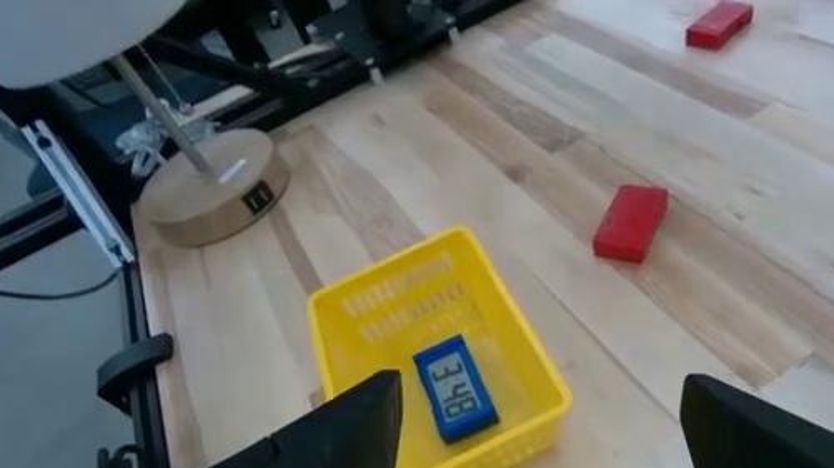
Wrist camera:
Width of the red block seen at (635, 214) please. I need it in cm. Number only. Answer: 3.6
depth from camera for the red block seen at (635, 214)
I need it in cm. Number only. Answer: 38.0
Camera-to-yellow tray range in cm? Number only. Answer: 36.5
